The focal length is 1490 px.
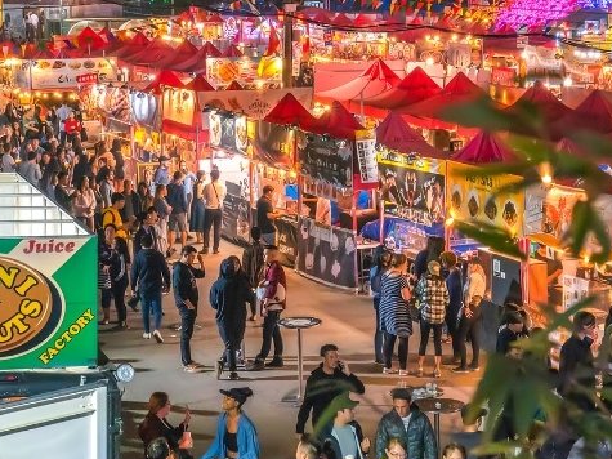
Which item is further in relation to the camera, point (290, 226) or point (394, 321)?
point (290, 226)

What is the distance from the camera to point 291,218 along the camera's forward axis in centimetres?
2159

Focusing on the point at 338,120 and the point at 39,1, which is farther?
the point at 39,1

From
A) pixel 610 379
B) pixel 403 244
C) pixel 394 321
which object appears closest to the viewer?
pixel 610 379

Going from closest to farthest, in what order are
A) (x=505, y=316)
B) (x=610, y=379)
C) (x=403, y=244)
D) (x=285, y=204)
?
(x=610, y=379), (x=505, y=316), (x=403, y=244), (x=285, y=204)

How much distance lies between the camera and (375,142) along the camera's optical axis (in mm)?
19198

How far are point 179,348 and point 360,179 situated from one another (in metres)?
3.92

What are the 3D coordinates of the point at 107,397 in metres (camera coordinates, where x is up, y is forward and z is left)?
(-0.84, 7.50, 0.99)

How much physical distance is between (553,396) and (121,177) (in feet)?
78.0

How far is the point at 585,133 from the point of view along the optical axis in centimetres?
173

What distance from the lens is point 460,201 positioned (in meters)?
16.4

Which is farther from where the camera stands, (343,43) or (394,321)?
(343,43)

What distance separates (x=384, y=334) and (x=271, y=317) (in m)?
1.21

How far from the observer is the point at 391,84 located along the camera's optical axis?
2684cm

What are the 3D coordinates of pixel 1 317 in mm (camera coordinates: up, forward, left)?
(-491, 8322, 1689)

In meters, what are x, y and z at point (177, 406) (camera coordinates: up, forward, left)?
(-1.58, 13.36, 1.15)

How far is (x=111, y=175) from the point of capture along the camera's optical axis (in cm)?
2492

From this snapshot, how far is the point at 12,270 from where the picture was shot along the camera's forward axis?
8.31 meters

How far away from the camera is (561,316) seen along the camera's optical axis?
6.00 feet

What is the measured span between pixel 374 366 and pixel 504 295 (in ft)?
5.18

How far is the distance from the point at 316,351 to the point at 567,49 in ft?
81.8

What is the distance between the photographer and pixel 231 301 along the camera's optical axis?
1502 centimetres

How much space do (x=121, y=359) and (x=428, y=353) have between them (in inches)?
132
